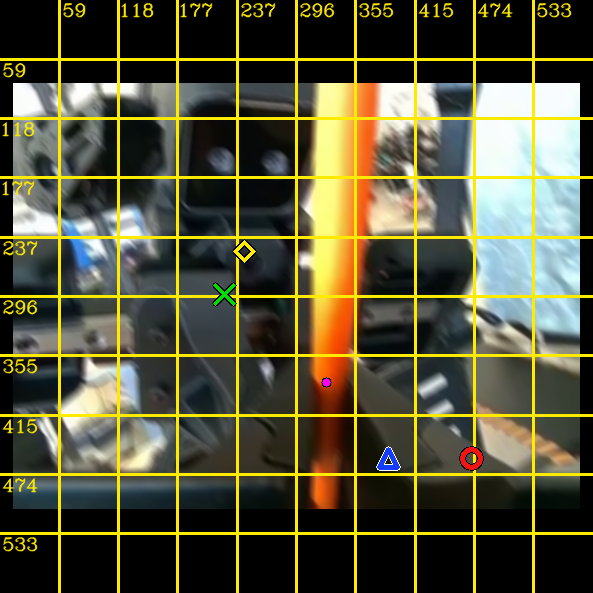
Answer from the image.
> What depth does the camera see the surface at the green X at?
13.7 cm.
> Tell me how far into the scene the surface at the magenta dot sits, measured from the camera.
8.9 cm.
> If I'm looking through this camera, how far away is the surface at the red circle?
6.2 cm.
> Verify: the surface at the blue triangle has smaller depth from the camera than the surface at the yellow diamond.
Yep.
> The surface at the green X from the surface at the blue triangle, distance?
8.0 cm.
